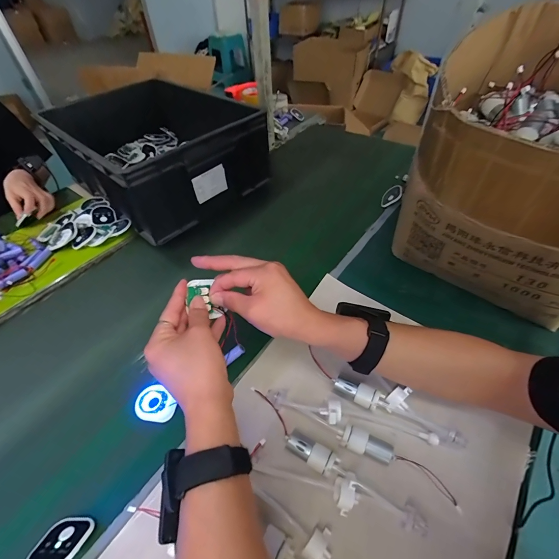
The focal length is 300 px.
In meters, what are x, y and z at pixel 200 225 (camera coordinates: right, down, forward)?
(-0.181, -0.124, 0.696)

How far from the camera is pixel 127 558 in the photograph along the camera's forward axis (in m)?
0.307

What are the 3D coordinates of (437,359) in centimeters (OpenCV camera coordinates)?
(17.9, 9.0, 34.3)

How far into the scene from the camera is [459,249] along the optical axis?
0.420m

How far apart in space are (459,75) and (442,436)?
553mm

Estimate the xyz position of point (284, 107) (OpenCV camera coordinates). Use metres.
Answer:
(0.017, -0.616, 1.080)

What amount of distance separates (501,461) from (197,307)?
398 mm

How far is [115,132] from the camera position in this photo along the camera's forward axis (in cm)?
90.2

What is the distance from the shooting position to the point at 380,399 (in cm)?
38.9

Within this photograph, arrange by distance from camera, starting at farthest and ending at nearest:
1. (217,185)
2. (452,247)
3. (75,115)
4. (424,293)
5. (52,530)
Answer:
(75,115) → (217,185) → (424,293) → (452,247) → (52,530)

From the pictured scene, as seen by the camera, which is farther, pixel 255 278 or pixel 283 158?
pixel 283 158

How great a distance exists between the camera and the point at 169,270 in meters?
0.625

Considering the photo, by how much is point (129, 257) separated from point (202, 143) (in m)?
0.273

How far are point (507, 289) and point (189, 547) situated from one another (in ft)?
1.562

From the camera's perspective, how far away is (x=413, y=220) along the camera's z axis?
459mm

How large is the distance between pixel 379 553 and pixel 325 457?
109 mm

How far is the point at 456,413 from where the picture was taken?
394mm

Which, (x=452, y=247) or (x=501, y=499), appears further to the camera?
(x=452, y=247)

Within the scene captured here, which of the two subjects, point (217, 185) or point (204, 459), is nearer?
point (204, 459)

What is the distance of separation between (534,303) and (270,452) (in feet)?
1.361

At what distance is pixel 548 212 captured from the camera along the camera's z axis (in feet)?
1.009

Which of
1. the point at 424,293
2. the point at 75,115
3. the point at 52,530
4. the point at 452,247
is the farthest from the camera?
the point at 75,115

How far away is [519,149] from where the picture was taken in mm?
276
